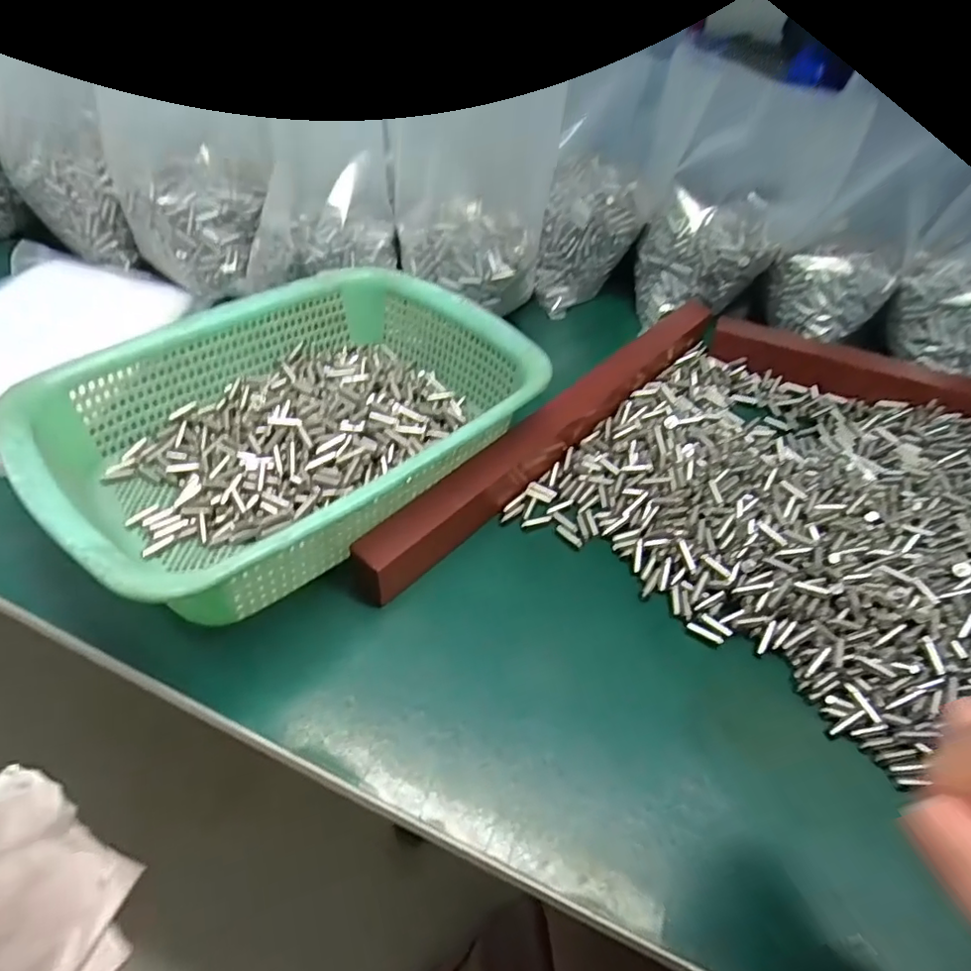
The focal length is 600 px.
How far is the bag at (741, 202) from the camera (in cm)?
54.3
